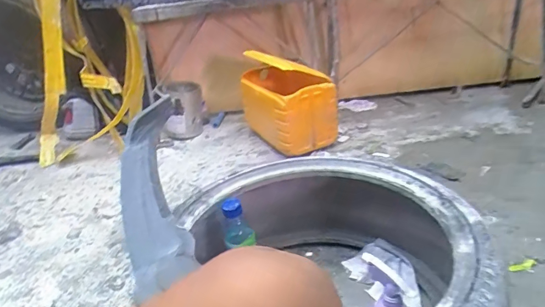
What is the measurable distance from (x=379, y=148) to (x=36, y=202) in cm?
122.6

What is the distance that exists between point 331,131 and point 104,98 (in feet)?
3.517

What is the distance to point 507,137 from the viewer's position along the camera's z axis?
133.9cm

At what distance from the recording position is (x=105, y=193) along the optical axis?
1.357 meters

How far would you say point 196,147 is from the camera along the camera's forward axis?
1.610 metres

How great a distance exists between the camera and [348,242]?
0.971m

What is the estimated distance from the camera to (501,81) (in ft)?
5.731

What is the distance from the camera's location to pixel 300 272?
0.930ft

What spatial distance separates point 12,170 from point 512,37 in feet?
7.296

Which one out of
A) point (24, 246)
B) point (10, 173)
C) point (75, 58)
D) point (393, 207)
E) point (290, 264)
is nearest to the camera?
point (290, 264)

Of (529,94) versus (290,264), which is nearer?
(290,264)

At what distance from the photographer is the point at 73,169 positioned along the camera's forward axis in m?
1.559

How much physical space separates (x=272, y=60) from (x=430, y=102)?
0.775 metres

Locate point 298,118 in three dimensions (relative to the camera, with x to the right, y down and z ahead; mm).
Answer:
(94, -128, 1421)

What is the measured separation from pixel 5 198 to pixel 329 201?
3.903 feet

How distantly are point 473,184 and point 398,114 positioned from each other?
0.659 metres

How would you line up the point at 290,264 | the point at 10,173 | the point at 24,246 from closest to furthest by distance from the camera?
1. the point at 290,264
2. the point at 24,246
3. the point at 10,173

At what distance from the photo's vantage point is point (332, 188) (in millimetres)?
927

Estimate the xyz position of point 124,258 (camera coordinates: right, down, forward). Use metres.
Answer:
(-0.386, 0.274, 1.034)

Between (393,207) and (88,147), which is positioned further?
(88,147)

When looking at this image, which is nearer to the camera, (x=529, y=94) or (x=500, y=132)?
(x=500, y=132)

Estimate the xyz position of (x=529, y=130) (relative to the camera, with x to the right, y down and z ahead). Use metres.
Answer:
(0.888, -0.081, 1.365)

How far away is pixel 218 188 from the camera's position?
0.847 m
